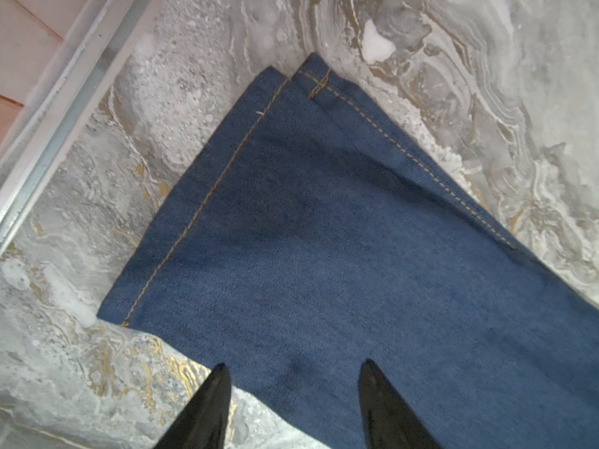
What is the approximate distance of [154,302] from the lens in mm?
143

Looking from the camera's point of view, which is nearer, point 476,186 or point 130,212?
point 130,212

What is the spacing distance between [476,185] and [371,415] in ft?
0.472

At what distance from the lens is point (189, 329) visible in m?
0.147

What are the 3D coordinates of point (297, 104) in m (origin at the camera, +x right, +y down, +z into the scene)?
(-0.002, -0.063, 0.144)

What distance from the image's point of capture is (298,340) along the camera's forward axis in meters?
0.155

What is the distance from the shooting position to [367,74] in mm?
148

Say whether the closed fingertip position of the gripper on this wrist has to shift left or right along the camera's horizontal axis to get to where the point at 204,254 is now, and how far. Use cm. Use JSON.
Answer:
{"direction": "left", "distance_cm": 5.2}

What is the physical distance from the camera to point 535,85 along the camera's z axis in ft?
0.528

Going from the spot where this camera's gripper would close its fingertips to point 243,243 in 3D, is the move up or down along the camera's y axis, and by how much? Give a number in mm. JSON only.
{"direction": "up", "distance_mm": 43}

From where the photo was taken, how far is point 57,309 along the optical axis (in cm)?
13.7

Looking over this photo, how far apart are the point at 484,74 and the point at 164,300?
0.227m

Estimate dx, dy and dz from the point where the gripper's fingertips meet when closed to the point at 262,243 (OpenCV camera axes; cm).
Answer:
(-1.9, -4.3, 5.5)

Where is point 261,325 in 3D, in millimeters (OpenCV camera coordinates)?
(-23, 58, 152)

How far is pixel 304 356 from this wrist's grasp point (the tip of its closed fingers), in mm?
68

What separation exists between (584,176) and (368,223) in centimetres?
14.8

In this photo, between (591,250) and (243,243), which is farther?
(591,250)

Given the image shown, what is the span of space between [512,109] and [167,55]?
204 mm

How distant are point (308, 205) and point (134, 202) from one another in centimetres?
9.7

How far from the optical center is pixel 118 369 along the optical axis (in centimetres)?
14.4

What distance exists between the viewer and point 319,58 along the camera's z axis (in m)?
0.144

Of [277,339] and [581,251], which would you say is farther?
[581,251]

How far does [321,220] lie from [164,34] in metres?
0.126

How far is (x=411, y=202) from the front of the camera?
0.157m

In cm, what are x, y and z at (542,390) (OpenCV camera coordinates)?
(17.1, 11.0, 17.9)
